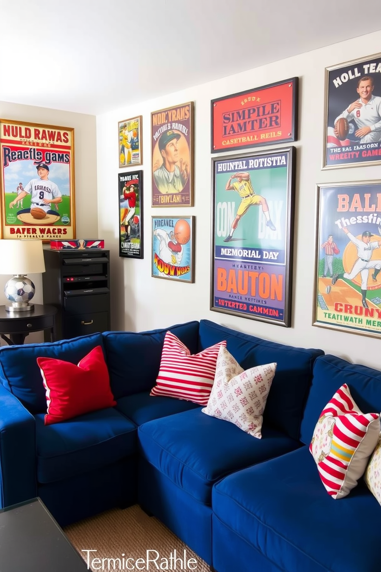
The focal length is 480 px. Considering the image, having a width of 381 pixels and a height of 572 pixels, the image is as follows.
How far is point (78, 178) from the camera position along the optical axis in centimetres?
447

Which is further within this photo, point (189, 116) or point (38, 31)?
point (189, 116)

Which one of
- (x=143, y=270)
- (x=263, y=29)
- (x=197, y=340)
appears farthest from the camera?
(x=143, y=270)

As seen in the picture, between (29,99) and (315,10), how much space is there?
8.37 feet

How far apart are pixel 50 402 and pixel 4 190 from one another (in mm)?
2238

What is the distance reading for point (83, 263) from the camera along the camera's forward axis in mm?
4043

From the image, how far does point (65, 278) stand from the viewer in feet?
13.0

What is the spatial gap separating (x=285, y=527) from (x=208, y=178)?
239 centimetres

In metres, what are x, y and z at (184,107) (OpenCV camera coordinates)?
(-0.04, -1.32, 3.53)

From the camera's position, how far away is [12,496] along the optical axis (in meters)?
2.17

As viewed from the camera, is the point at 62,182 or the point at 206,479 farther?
the point at 62,182

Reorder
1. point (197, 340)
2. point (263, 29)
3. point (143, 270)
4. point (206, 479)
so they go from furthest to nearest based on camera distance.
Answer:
point (143, 270) > point (197, 340) > point (263, 29) > point (206, 479)

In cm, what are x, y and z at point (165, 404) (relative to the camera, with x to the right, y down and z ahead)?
(-15, 69, 277)

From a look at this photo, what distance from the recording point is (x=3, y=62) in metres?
2.97

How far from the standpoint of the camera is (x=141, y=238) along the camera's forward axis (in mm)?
4086

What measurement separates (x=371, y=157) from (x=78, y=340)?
1.93 m

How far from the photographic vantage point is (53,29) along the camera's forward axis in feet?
8.05

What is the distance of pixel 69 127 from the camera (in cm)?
435

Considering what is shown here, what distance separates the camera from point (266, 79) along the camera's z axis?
2.96 m

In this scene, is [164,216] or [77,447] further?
[164,216]

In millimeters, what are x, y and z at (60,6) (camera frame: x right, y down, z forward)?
(-603, -1290, 2199)

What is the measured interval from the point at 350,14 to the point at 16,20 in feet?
5.30

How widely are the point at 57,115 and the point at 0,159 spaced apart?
2.22 feet
